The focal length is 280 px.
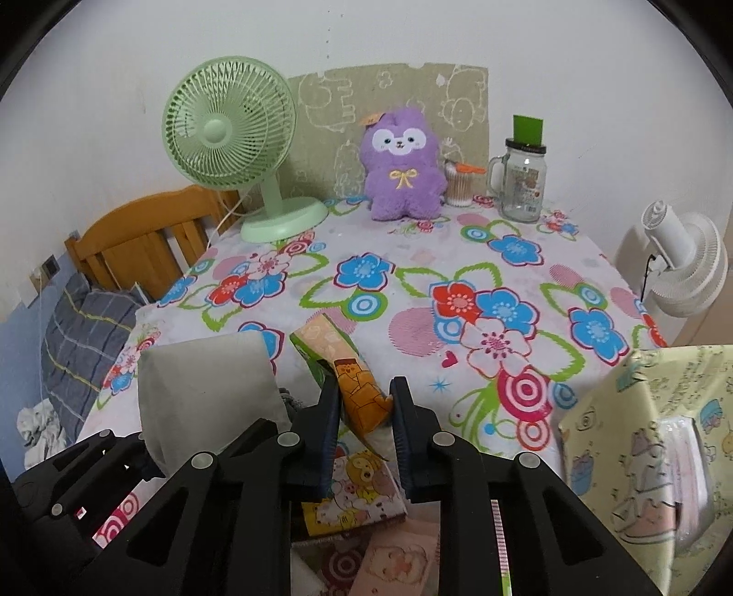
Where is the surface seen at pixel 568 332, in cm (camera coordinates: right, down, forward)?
(21.0, 1.8, 23.6)

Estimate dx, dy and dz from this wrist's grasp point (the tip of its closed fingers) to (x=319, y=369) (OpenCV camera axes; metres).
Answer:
(-0.023, -0.010, 0.005)

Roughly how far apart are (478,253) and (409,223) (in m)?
0.14

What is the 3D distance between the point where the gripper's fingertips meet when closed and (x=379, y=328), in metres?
0.15

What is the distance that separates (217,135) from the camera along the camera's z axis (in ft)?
0.95

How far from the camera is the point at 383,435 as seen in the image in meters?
0.11

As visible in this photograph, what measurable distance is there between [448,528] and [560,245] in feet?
1.49

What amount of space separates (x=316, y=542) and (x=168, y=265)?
0.87 metres

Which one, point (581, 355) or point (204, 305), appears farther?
point (204, 305)

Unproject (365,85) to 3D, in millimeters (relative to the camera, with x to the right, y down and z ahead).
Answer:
(2, -438, 411)

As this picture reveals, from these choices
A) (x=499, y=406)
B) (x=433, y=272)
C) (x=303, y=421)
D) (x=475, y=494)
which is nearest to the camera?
(x=475, y=494)

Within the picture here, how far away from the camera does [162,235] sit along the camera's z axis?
657 millimetres

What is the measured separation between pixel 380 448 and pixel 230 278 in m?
0.36

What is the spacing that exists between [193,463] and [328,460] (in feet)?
0.14

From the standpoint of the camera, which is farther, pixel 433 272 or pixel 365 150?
pixel 365 150

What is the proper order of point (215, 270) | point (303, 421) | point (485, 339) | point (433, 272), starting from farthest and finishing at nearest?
point (215, 270) > point (433, 272) > point (485, 339) > point (303, 421)

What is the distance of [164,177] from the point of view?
0.55 metres

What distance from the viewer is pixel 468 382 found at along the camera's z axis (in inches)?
8.53

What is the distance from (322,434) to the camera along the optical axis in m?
0.08

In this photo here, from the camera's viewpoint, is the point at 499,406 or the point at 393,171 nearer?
the point at 499,406

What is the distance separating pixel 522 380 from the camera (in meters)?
0.21

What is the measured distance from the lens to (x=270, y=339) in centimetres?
28.0

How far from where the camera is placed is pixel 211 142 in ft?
0.97

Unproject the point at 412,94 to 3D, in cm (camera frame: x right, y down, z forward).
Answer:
(9.2, -42.0, 41.5)

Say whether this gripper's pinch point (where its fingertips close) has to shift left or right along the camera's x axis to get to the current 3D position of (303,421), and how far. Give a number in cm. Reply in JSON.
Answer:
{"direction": "left", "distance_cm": 2.2}

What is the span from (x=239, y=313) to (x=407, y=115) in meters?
0.44

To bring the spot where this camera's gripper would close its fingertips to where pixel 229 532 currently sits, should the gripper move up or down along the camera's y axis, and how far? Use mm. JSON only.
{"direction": "down", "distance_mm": 26}
